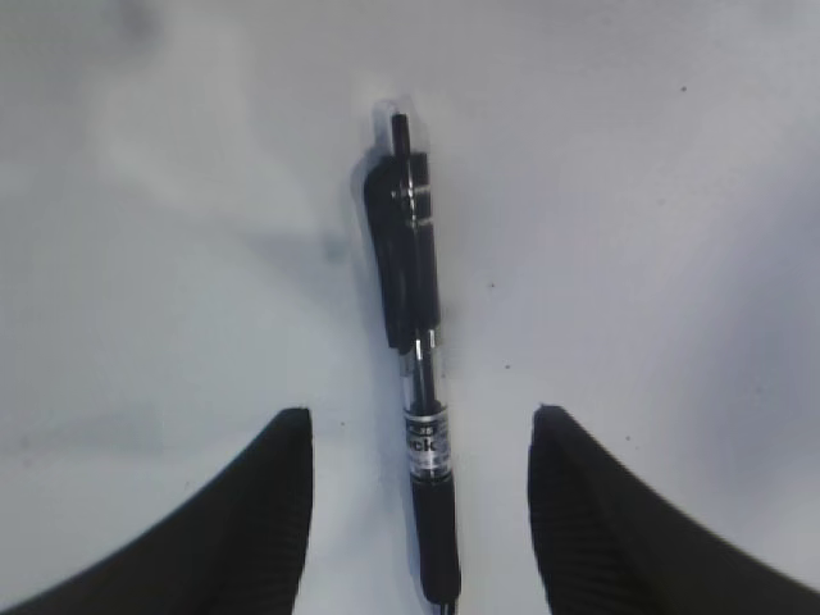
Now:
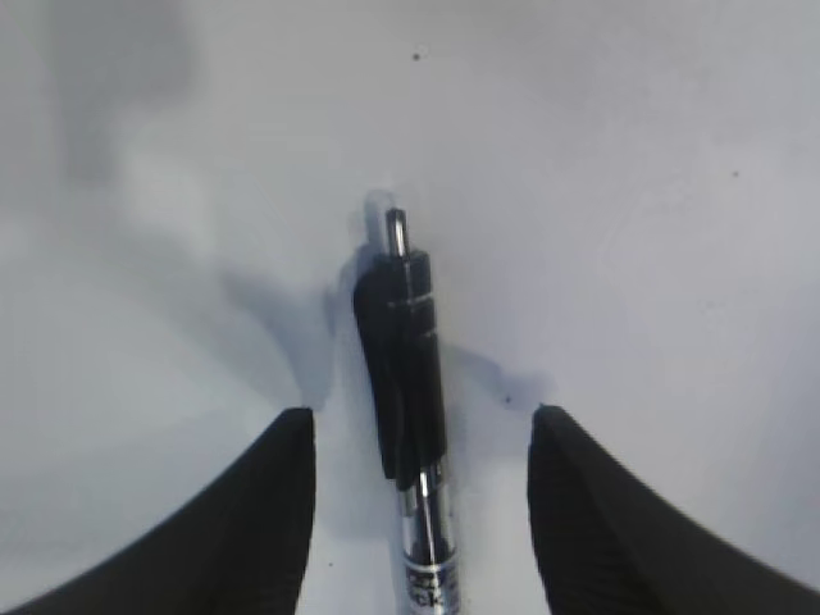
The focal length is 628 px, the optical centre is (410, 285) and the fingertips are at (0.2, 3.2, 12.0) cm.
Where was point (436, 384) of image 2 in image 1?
[432, 265]
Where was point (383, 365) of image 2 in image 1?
[388, 248]
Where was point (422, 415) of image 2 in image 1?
[419, 290]
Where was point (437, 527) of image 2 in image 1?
[431, 385]
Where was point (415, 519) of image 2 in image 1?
[412, 378]
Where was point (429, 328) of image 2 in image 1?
[427, 217]
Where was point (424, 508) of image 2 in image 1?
[420, 368]
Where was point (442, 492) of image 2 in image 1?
[435, 358]
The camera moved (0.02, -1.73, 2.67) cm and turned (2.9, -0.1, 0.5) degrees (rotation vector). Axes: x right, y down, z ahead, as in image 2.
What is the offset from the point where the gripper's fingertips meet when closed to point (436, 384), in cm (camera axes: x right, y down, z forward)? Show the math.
In image 1: (432, 265)
Lens distortion: small
Corrected for the turn = (432, 265) rotated by (-2.9, 0.1, -0.5) degrees = (433, 297)
Shift in y = 297 - 384 = -87 px
Pixels from centre = 297 - 285 = 12 px
Depth = (focal length * move down - pixels from centre * move ahead) / shift = (628 * (-1.73) - 12 * 2.67) / (-87) = (-1086.44 - 32.04) / (-87) = -1118.48 / (-87) = 12.9 cm
Right of the camera = (x - centre x) * depth / focal length = (436 - 410) * 12.9 / 628 = 0.5 cm
Down from the camera = (y - centre y) * depth / focal length = (384 - 285) * 12.9 / 628 = 2.0 cm
From the fingertips = (right, down, depth) - fingertips = (0.5, 2.0, 12.9) - (0.2, 3.2, 12.0) = (0.3, -1.2, 0.9) cm
Between the fingers? maybe
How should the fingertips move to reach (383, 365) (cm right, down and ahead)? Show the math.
In image 1: (388, 248)
Lens distortion: small
Corrected for the turn = (388, 248) rotated by (-2.9, 0.1, -0.5) degrees = (389, 280)
Shift in y = 280 - 365 = -85 px
Pixels from centre = 280 - 285 = -5 px
Depth = (focal length * move down - pixels from centre * move ahead) / shift = (628 * (-1.73) - (-5) * 2.67) / (-85) = (-1086.44 - (-13.35)) / (-85) = -1073.09 / (-85) = 12.6 cm
Right of the camera = (x - centre x) * depth / focal length = (383 - 410) * 12.6 / 628 = -0.5 cm
Down from the camera = (y - centre y) * depth / focal length = (365 - 285) * 12.6 / 628 = 1.6 cm
From the fingertips = (right, down, depth) - fingertips = (-0.5, 1.6, 12.6) - (0.2, 3.2, 12.0) = (-0.7, -1.6, 0.6) cm
Between the fingers? maybe
